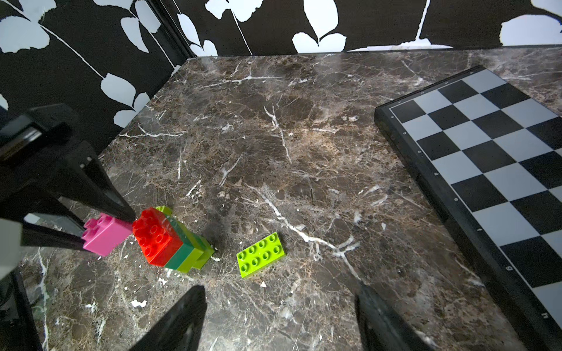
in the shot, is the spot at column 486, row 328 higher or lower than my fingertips lower
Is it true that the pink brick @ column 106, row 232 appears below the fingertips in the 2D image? no
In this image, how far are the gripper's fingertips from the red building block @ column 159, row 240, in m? about 0.175 metres
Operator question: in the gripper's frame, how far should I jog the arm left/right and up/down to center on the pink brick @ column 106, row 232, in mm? left 156 millimetres, down 29 millimetres
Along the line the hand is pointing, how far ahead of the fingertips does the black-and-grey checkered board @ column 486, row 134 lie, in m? about 0.160 metres
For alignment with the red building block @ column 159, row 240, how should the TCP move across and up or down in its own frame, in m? left 0.130 metres, down 0.061 metres
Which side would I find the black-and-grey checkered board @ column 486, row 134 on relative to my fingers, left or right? right
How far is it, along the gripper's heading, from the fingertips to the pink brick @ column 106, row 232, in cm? about 7.4 centimetres
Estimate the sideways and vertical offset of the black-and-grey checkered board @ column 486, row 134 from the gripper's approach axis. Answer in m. right 0.234 metres, up 0.032 metres
